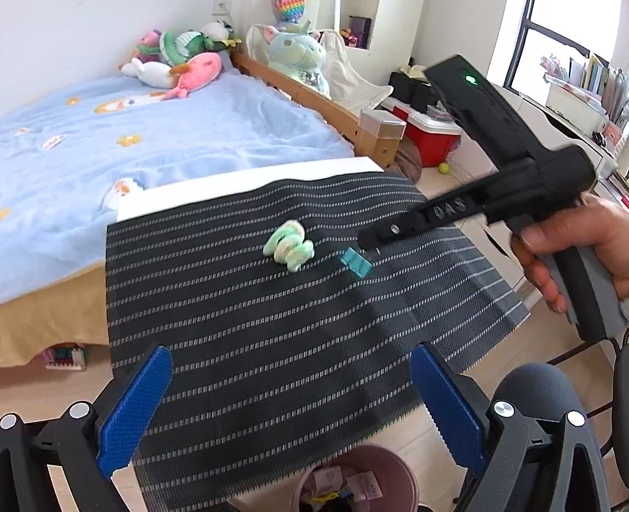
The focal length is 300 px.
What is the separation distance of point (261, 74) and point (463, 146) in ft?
3.966

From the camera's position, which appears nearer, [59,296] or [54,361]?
[59,296]

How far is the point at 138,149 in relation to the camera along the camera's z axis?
540 mm

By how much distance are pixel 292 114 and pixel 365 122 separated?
8.32 inches

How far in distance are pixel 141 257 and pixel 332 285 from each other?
19.0cm

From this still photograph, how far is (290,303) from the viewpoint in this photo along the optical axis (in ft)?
0.825

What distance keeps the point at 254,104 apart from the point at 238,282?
641 mm

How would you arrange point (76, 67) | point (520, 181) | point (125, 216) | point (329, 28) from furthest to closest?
1. point (329, 28)
2. point (76, 67)
3. point (125, 216)
4. point (520, 181)

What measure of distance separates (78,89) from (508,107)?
1.483 m

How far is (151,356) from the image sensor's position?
0.091m

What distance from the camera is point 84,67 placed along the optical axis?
82.9 cm

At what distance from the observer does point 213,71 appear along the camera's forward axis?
3.015 feet

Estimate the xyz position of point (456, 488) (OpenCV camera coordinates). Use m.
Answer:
(0.379, 0.582, 0.516)

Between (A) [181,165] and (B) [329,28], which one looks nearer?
(A) [181,165]

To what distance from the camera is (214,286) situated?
0.821 feet

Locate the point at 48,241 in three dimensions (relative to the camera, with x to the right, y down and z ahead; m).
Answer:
(-0.422, -0.029, 0.332)

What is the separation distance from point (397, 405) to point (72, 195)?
58.1 cm

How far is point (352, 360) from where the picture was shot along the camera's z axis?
22.2 cm

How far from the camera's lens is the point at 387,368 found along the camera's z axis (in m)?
0.220

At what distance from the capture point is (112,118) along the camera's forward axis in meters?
0.678

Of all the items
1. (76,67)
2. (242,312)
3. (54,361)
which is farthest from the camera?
(76,67)

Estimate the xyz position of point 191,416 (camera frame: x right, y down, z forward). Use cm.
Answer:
(-8.3, 11.1, 17.0)

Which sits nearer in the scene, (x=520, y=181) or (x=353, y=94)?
(x=520, y=181)
